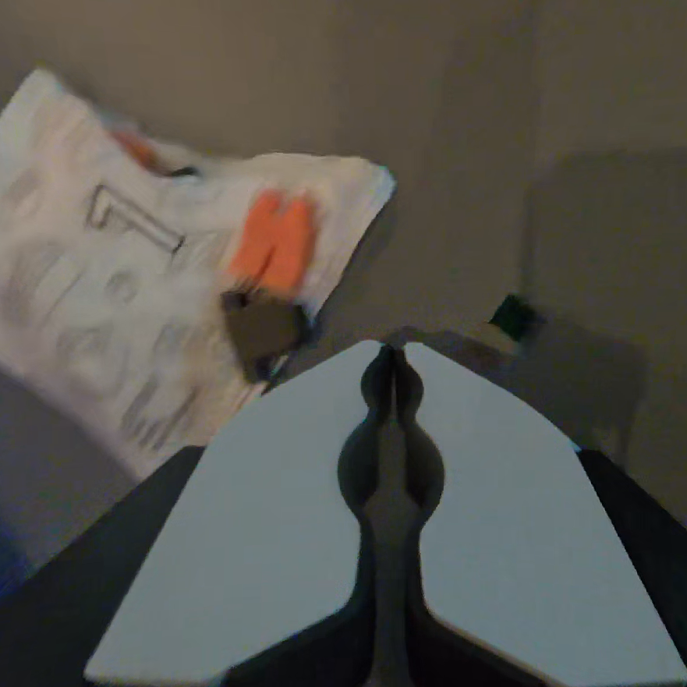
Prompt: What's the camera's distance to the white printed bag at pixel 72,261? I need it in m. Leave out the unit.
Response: 0.162

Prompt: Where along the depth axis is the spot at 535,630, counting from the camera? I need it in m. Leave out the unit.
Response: 0.065

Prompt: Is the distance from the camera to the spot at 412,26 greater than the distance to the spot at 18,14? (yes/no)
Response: no

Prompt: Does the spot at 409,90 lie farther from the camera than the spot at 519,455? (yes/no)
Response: yes

